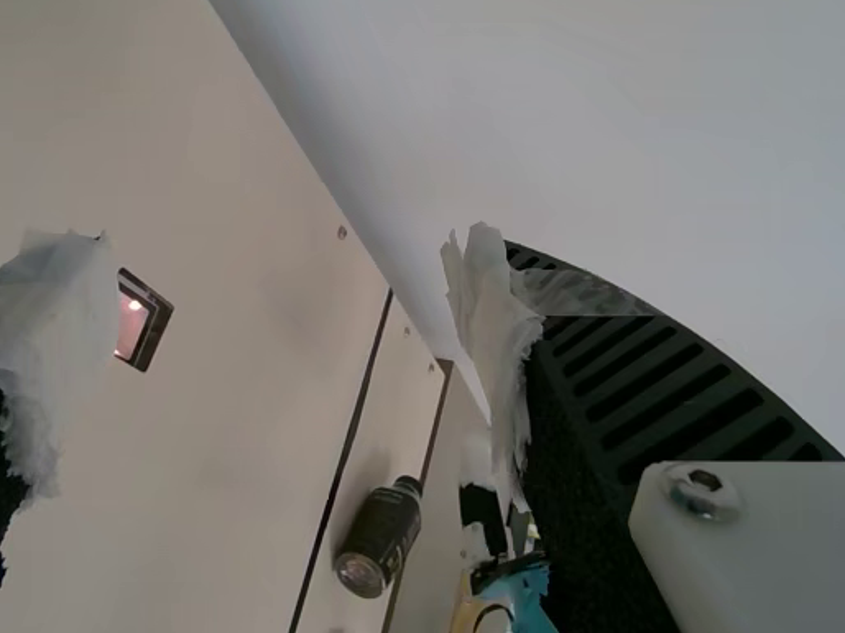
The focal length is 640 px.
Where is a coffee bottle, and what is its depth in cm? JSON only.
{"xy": [382, 540], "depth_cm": 74.8}
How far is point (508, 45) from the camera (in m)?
0.481
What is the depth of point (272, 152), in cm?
56.6
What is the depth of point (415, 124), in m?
0.588
